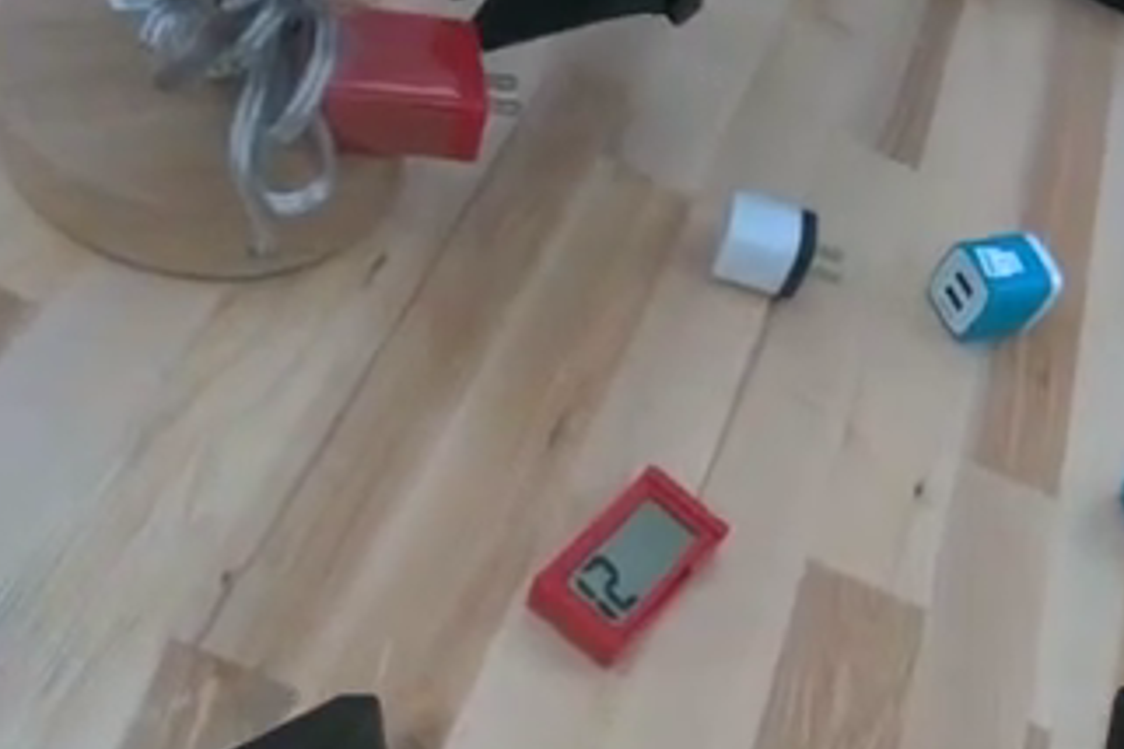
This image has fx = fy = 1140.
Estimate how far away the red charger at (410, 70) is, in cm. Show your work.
Actual span ≈ 5.1 cm
Endpoints: (401, 157), (417, 14)
Span in the image = √((417 − 401)² + (157 − 14)²) = 144 px
Distance from the camera = focal length × actual span ÷ span in the image = 1140 × 5.1 ÷ 144 = 40.4 cm
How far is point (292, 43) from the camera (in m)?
0.35
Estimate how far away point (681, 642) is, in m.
0.37
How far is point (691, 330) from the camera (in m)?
0.44
